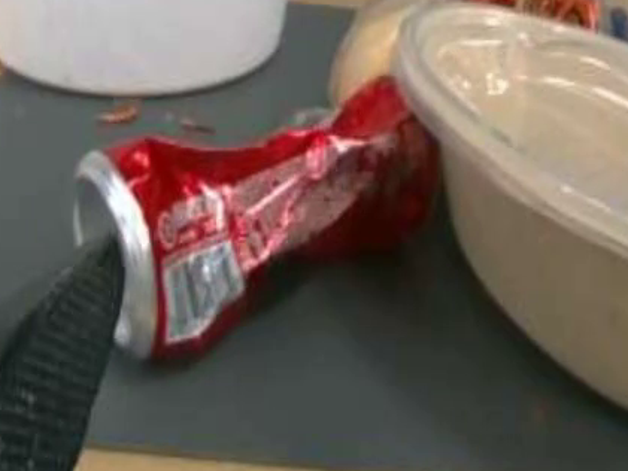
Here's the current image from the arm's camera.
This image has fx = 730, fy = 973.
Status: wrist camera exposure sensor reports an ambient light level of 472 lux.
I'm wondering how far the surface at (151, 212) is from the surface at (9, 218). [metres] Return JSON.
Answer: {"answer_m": 0.12}
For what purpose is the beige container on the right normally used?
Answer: It is normally used for holding or serving food.
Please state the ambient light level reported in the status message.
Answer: The reported ambient light level is 472 lux.
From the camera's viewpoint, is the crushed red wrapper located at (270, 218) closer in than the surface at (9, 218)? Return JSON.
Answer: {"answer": true}
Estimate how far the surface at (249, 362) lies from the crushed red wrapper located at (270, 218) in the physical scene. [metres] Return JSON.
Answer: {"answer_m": 0.04}
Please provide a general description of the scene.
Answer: A dented red drink can lies on its side on a dark grey surface, with a black gripper finger at its open-looking silver end. A beige bowl-shaped container with a clear rim stands on the right, and part of a white round object is visible at the upper left. A few small reddish-brown scraps are scattered behind the can.
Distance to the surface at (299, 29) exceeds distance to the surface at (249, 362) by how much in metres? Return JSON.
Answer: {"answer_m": 0.26}
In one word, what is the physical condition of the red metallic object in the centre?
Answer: Crushed
